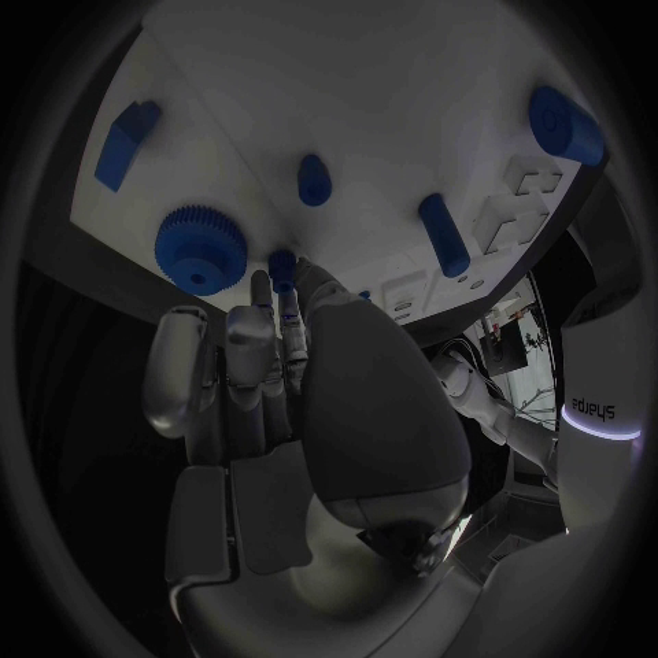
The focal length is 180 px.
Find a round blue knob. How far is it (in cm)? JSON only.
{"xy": [314, 184], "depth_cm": 5.9}
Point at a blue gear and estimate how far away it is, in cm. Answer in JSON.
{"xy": [198, 247], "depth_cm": 8.5}
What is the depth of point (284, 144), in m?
0.06
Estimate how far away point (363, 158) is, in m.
0.07
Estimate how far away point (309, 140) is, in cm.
5.6
